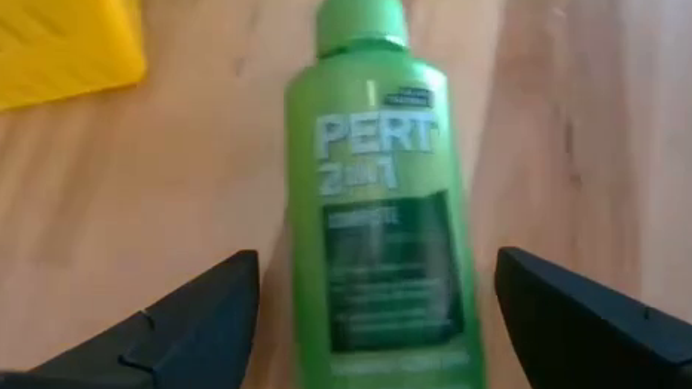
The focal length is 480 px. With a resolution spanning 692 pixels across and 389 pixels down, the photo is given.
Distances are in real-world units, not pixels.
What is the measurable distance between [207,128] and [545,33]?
3.69 inches

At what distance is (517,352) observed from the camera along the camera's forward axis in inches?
3.83

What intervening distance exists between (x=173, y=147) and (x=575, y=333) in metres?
0.097

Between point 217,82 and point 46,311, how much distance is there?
6.8 centimetres

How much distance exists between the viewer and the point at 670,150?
121mm

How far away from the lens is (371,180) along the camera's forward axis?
3.51 inches

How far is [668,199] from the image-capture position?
0.384ft

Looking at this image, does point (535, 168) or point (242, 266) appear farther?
point (535, 168)

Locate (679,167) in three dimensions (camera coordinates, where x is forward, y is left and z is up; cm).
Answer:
(11.9, -8.3, 0.7)

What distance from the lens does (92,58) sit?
0.107 meters

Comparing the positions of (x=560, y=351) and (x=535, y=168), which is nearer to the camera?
(x=560, y=351)

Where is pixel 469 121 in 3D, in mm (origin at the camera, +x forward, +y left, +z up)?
(122, -31, 19)

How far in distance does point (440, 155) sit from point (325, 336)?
0.040 metres

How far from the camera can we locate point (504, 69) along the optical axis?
0.414 ft

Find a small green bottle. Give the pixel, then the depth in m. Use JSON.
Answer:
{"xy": [385, 213], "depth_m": 0.088}

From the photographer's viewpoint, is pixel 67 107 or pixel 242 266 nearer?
pixel 242 266

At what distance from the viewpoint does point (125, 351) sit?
61 millimetres

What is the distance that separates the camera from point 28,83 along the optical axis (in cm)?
11.1
